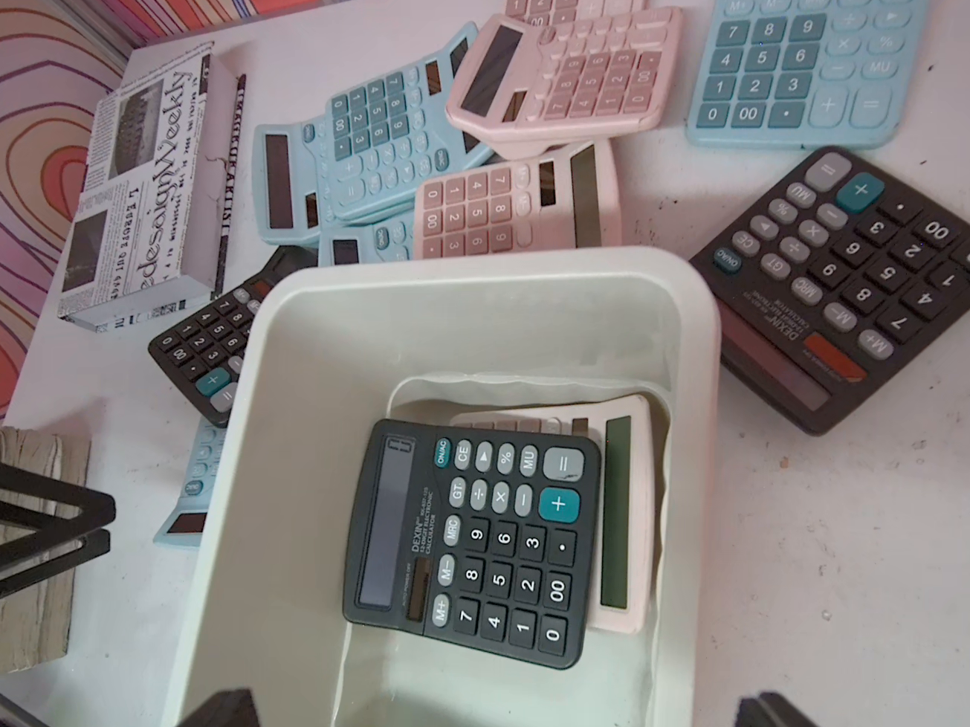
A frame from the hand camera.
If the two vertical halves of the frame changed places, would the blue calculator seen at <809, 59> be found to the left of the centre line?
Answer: Yes.
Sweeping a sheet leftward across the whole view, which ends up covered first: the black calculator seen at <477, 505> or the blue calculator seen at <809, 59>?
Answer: The blue calculator.
